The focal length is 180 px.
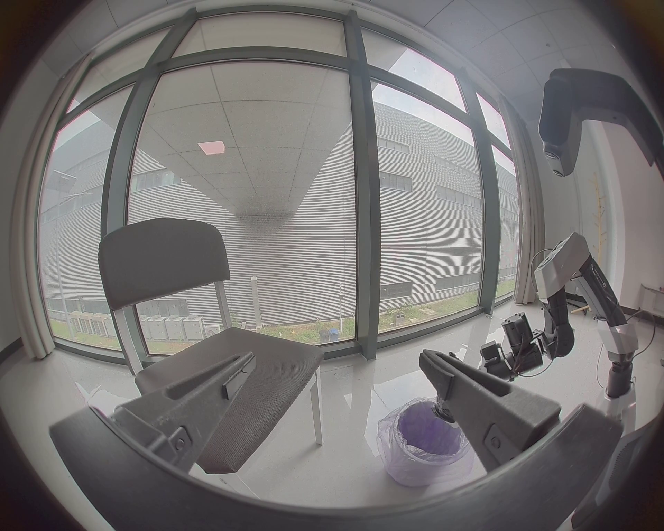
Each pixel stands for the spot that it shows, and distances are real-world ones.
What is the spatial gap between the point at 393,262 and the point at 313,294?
552mm

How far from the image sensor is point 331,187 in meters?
0.958

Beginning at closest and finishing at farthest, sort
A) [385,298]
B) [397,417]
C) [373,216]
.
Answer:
1. [397,417]
2. [373,216]
3. [385,298]

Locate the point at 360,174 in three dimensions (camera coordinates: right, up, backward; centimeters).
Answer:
(15.3, 51.1, -93.2)

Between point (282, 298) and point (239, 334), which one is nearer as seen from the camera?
point (239, 334)

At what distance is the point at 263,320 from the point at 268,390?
72.4 cm

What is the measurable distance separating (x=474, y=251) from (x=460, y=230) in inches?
11.75

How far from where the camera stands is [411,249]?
1153 mm

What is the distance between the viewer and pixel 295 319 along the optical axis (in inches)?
39.52

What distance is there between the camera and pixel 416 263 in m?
1.179

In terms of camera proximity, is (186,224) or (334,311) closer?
(186,224)

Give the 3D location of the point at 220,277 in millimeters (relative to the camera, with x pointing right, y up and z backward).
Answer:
(-364, -38, -517)

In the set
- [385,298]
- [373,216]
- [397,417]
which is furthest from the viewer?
[385,298]

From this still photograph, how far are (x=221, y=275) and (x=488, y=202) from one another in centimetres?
202.8

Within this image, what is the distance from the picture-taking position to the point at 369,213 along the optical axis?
0.888m

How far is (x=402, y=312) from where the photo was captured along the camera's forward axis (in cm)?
120.3

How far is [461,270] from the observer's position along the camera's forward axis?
1.338 meters

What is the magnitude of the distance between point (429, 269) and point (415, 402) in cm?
98.3

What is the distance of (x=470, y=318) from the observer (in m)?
1.384

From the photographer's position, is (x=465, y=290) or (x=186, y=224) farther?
(x=465, y=290)

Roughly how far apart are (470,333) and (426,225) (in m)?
0.936

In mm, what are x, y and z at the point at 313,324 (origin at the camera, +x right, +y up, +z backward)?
(-117, -350, -1037)

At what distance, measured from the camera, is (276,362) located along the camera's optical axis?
37.6 cm
